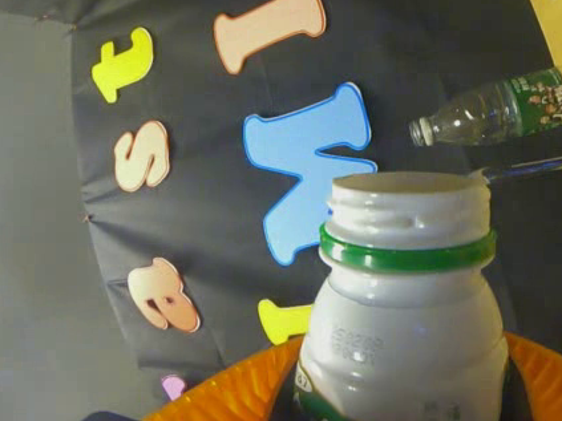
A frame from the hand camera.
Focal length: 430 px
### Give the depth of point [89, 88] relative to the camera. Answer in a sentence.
The estimated depth of point [89, 88] from the camera is 1.311 metres.

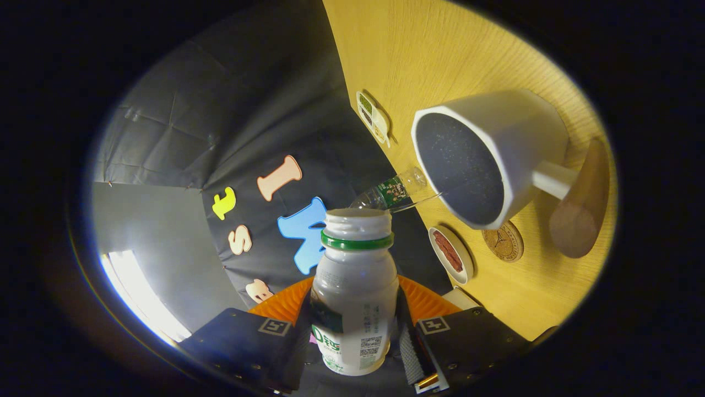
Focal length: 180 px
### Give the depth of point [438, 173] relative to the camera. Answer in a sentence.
The estimated depth of point [438, 173] from the camera is 0.106 metres.

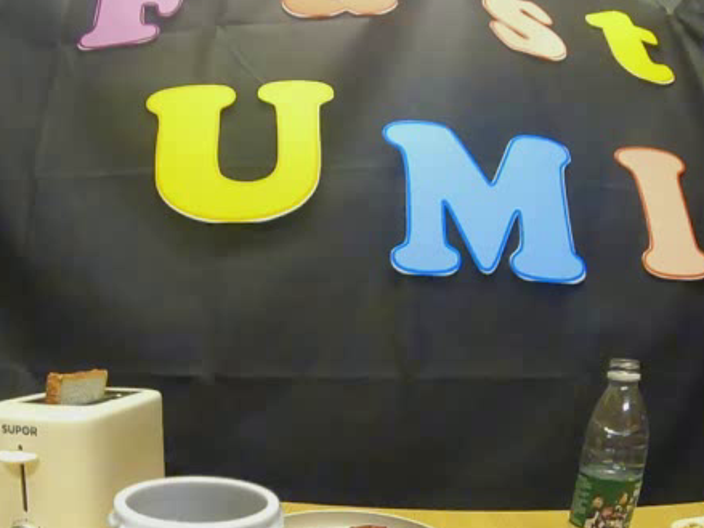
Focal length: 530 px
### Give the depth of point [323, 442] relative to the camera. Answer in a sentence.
The estimated depth of point [323, 442] from the camera is 0.703 metres.

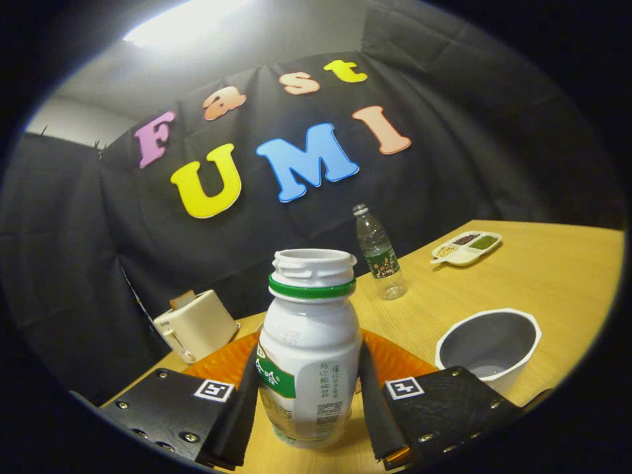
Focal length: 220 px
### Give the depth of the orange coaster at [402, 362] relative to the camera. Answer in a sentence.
The estimated depth of the orange coaster at [402, 362] from the camera is 0.086 metres.

